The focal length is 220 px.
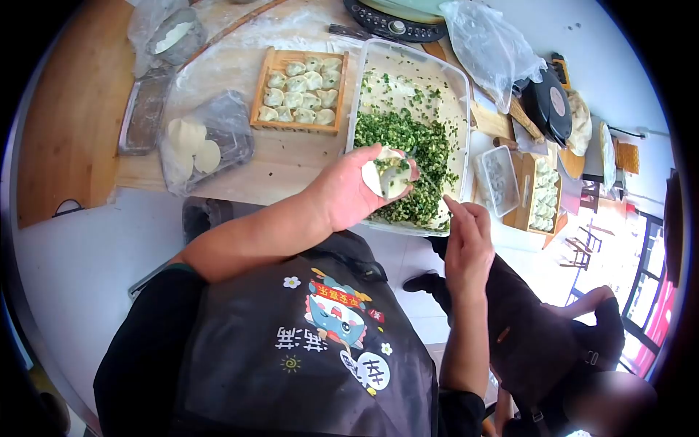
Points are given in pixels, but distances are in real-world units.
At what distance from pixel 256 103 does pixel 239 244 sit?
0.992ft

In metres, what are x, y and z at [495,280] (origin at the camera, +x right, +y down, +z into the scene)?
(0.595, 0.197, 0.693)

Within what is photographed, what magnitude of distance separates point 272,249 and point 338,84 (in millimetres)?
364

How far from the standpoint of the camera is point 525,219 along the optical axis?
0.428 meters

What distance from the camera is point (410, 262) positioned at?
53.45 inches

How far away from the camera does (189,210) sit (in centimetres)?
94.2

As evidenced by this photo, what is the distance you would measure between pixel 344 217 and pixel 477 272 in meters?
0.192

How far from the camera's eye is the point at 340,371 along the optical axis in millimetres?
146

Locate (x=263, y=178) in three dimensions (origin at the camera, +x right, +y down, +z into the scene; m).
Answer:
(-0.166, -0.109, 0.457)

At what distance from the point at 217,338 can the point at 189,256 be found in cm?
15.5

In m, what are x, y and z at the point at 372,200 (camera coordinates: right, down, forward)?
(0.045, -0.040, 0.305)

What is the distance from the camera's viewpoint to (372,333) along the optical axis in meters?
0.226

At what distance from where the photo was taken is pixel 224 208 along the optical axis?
3.298ft

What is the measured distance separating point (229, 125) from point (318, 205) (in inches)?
12.84

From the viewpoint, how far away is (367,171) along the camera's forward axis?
30.6 cm

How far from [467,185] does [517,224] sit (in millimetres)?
183

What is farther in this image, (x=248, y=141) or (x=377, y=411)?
(x=248, y=141)

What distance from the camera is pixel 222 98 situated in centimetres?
37.4

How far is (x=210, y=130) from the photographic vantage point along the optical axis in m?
0.413

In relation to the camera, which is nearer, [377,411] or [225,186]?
[377,411]
